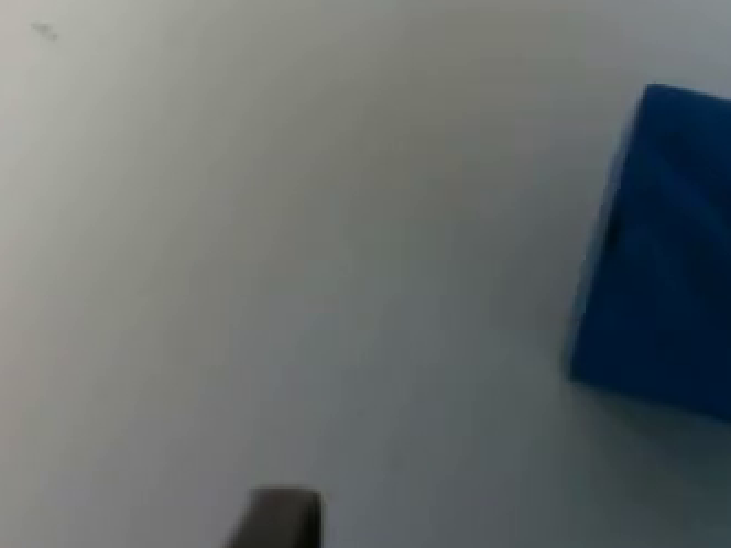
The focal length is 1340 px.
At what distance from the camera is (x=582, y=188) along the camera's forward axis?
0.27m

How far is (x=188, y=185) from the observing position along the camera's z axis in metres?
0.28

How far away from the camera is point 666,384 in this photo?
0.699 feet

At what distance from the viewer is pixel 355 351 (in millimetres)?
270

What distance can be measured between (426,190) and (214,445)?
0.220 ft

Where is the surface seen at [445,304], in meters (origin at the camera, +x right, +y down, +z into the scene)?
(0.016, 0.006, 0.269)

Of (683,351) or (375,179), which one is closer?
(683,351)

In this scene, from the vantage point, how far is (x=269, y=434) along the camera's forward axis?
10.66 inches

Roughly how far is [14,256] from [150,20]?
5.7 cm

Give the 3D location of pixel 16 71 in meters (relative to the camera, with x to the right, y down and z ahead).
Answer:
(-0.074, -0.043, 0.284)

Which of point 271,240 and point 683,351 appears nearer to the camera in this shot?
point 683,351

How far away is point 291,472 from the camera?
26.9cm

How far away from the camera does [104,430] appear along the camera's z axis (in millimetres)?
275

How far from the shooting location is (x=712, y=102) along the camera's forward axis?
215 mm

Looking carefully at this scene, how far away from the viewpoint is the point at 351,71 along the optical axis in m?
0.28

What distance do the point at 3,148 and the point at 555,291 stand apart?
0.391 feet

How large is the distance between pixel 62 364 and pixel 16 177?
4.1 centimetres

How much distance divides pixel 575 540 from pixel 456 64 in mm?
98

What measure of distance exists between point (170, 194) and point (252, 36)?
0.04m

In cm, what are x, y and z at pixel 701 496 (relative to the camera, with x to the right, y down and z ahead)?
(6.4, 4.2, 25.9)
